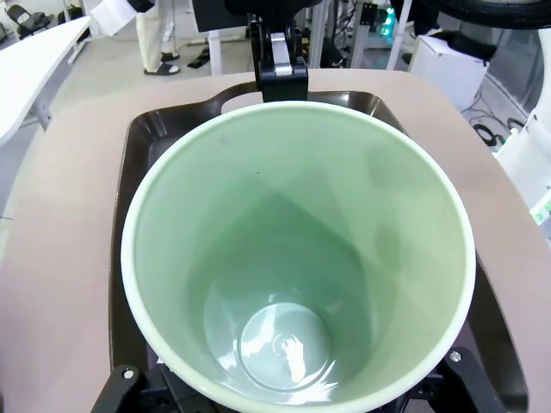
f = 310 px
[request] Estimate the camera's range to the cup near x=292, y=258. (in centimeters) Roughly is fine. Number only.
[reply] 16
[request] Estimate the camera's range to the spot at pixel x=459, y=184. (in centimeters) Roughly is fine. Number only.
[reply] 31
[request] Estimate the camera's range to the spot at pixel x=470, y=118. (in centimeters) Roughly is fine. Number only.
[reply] 201
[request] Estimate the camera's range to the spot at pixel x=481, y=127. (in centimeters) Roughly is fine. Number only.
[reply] 195
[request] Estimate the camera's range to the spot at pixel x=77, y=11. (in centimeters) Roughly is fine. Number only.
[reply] 264
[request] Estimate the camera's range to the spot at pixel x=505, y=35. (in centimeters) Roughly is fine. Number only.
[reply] 218
